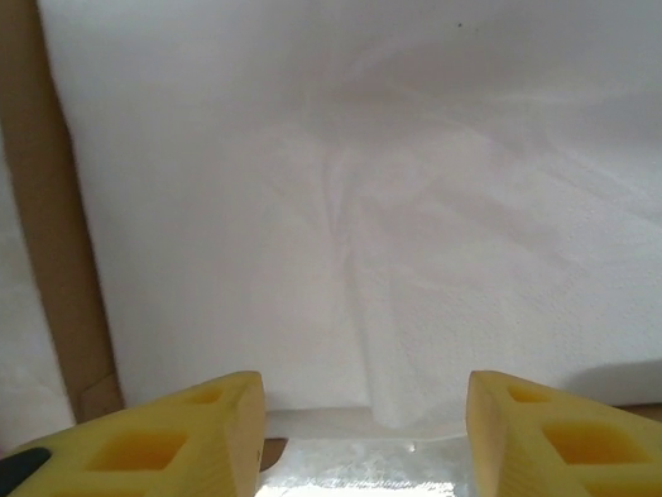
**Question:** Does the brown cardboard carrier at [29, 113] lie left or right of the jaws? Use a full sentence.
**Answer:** With respect to the fingers, the brown cardboard carrier at [29, 113] is located on the left.

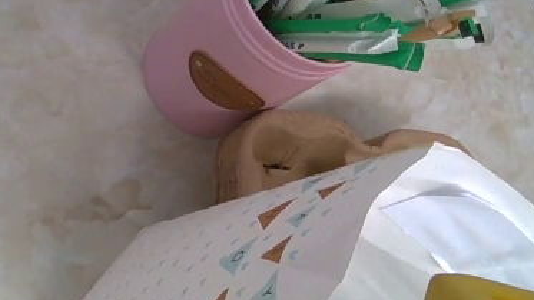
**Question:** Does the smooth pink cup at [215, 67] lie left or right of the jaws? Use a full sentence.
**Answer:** With respect to the fingers, the smooth pink cup at [215, 67] is located on the right.

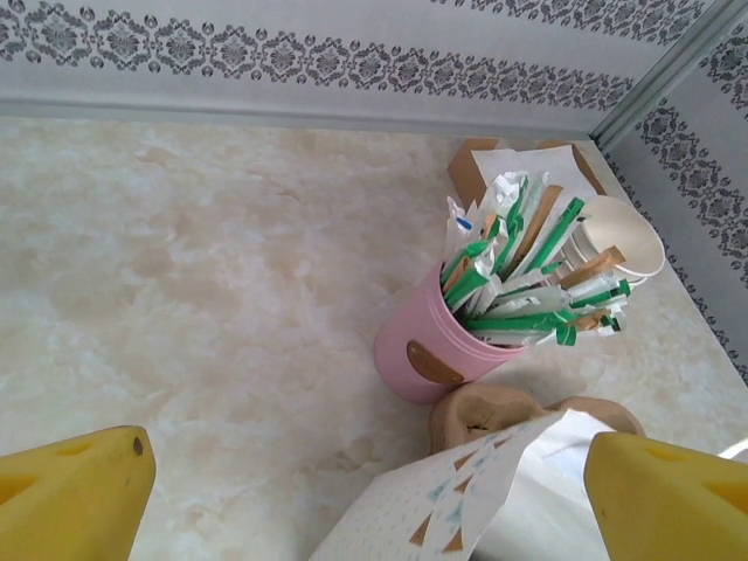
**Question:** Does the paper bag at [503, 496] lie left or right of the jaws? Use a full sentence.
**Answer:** With respect to the fingers, the paper bag at [503, 496] is located on the right.

